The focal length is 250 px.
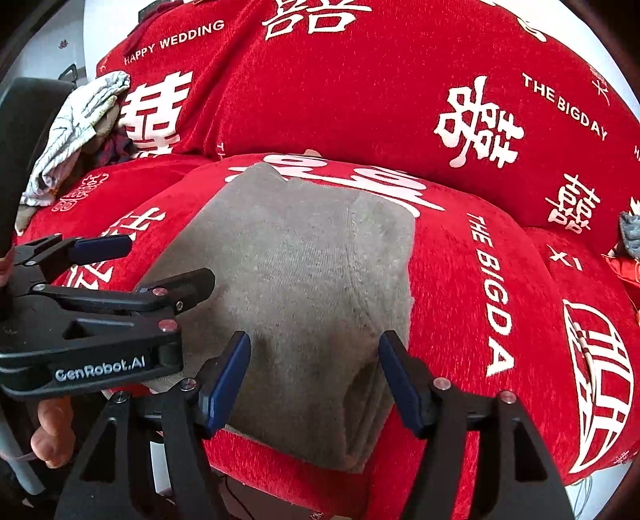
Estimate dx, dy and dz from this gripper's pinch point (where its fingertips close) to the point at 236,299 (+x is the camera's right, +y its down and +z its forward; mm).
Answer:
(-52, -19, 26)

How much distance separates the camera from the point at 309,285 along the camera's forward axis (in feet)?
0.528

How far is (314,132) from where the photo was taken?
1.468 ft

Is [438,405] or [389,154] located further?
[389,154]

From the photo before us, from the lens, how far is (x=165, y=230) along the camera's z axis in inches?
10.81

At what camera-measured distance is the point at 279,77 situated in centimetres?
39.1

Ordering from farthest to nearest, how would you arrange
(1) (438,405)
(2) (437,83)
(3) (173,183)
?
(3) (173,183)
(2) (437,83)
(1) (438,405)

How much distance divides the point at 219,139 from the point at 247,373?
60.8cm

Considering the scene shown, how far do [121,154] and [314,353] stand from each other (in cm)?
83.5

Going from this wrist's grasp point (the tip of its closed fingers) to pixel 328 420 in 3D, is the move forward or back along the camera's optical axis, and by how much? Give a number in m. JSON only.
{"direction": "back", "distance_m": 0.025}

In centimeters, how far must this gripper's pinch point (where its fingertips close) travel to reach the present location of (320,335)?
0.7

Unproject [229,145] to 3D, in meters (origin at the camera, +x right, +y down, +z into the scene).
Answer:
(-0.212, -0.319, 0.533)

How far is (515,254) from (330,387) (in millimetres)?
342

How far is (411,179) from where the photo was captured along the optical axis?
0.444m

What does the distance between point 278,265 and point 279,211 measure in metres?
0.070

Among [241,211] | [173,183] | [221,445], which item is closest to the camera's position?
[221,445]

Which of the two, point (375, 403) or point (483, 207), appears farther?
point (483, 207)

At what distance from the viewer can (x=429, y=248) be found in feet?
0.853

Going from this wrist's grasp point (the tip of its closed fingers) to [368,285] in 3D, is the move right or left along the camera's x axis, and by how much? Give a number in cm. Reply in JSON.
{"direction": "right", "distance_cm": 3.3}

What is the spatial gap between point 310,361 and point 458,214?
0.344 metres

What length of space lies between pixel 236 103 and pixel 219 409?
59.8 cm

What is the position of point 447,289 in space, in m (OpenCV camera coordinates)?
(0.130, 0.017, 0.215)

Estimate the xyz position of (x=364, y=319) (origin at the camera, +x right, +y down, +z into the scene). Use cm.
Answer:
(2.9, 2.7, 13.9)

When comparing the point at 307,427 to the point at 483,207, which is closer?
the point at 307,427

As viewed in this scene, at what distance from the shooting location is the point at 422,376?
8.0 cm

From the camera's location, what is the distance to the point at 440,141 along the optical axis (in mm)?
373

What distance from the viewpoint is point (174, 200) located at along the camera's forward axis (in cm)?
33.7
